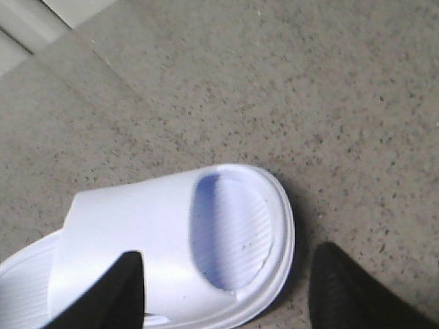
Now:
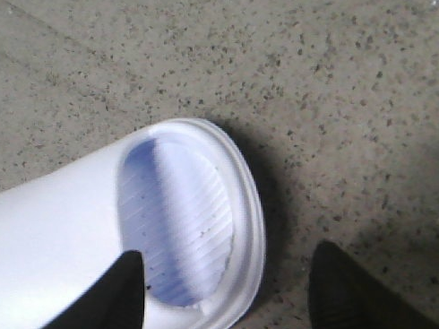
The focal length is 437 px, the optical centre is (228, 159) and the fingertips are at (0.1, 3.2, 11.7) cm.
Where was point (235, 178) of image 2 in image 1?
[279, 209]
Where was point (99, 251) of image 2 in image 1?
[170, 244]
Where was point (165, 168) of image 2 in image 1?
[221, 198]
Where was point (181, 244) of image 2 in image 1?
[224, 253]
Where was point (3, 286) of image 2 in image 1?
[93, 250]
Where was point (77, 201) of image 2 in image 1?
[158, 204]
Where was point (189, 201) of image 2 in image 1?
[237, 223]
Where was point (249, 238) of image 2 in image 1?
[282, 252]
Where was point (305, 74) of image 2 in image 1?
[340, 153]
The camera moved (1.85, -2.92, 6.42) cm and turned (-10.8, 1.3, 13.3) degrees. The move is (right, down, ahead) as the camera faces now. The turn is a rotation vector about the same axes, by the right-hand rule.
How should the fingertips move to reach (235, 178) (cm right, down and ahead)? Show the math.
Same point in image 1: (279, 209)
Lens distortion: small
Corrected for the turn = (279, 209) rotated by (10.8, -1.3, -13.3) degrees = (270, 115)
Shift in y = 115 - 178 = -63 px
Pixels from centre = 115 - 159 = -44 px
Depth = (focal length * move down - pixels from centre * move ahead) / shift = (437 * (-2.92) - (-44) * 6.42) / (-63) = (-1276.04 - (-282.48)) / (-63) = -993.56 / (-63) = 15.8 cm
Right of the camera = (x - centre x) * depth / focal length = (235 - 228) * 15.8 / 437 = 0.3 cm
Down from the camera = (y - centre y) * depth / focal length = (178 - 159) * 15.8 / 437 = 0.7 cm
Offset = (right, down, depth) - fingertips = (0.3, 0.7, 15.8) - (0.1, 3.2, 11.7) = (0.2, -2.5, 4.1) cm
Is that point where the fingertips would close? no
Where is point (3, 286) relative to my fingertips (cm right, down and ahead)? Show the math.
Same point in image 1: (93, 250)
Lens distortion: small
Corrected for the turn = (93, 250) rotated by (10.8, -1.3, -13.3) degrees = (101, 196)
Shift in x = 101 - 3 = 98 px
Pixels from centre = 101 - 228 = -127 px
Depth = (focal length * move right - pixels from centre * move ahead) / shift = (437 * 1.85 - (-127) * 6.42) / 98 = (808.45 - (-815.34)) / 98 = 1623.79 / 98 = 16.6 cm
Right of the camera = (x - centre x) * depth / focal length = (3 - 228) * 16.6 / 437 = -8.5 cm
Down from the camera = (y - centre y) * depth / focal length = (286 - 159) * 16.6 / 437 = 4.8 cm
Offset = (right, down, depth) - fingertips = (-8.5, 4.8, 16.6) - (0.1, 3.2, 11.7) = (-8.6, 1.6, 4.9) cm
Is that point where the fingertips would close? no
